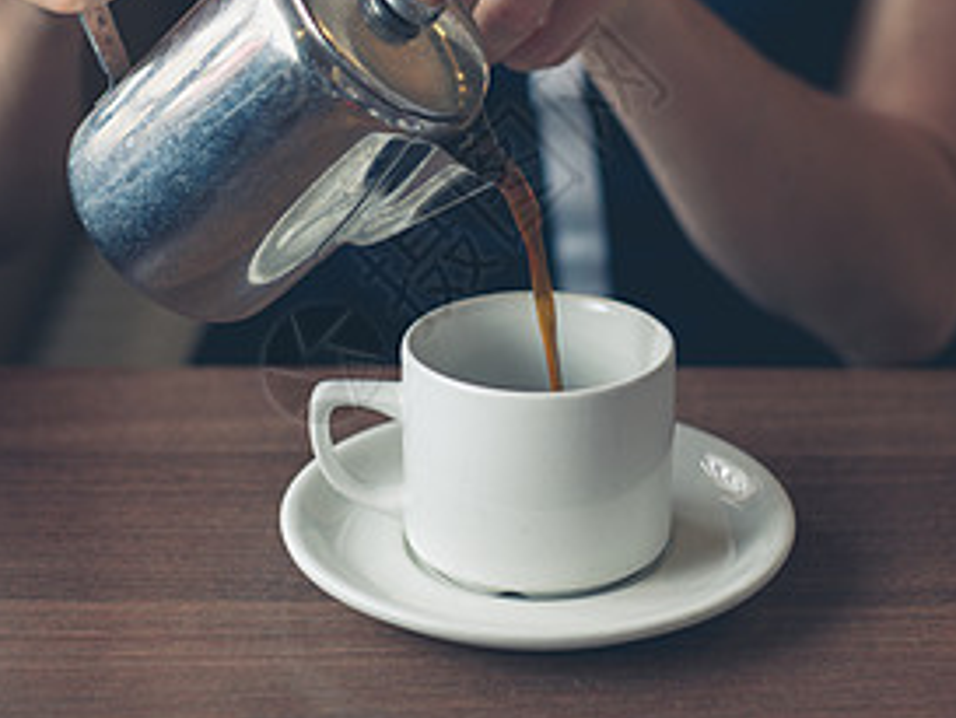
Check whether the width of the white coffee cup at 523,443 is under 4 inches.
Yes

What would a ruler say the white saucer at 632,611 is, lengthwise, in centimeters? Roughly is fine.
15 centimeters

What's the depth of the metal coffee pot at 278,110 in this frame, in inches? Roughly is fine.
27 inches

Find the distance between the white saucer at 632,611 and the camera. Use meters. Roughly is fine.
0.70 meters

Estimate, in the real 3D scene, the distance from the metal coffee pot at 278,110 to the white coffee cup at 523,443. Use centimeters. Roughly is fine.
12 centimeters

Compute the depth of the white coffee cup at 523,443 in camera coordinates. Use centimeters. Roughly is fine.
70 centimeters

